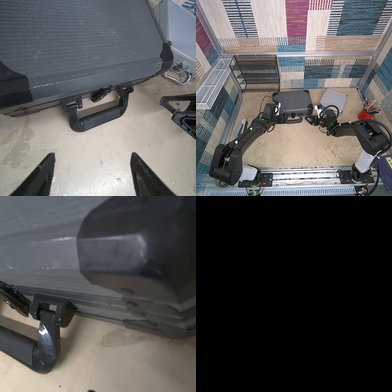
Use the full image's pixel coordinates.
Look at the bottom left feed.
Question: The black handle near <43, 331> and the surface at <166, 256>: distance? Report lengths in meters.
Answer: roughly 0.119 meters

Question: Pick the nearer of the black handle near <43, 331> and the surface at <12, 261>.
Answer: The surface at <12, 261> is nearer the lens.

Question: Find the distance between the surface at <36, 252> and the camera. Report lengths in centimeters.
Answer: That's 11.3 centimeters.

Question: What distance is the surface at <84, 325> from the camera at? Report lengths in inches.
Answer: It's 7.6 inches away.

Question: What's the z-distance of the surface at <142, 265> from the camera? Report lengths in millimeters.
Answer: The camera is 85 millimeters from the surface at <142, 265>.

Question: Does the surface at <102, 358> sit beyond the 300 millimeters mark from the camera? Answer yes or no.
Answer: No

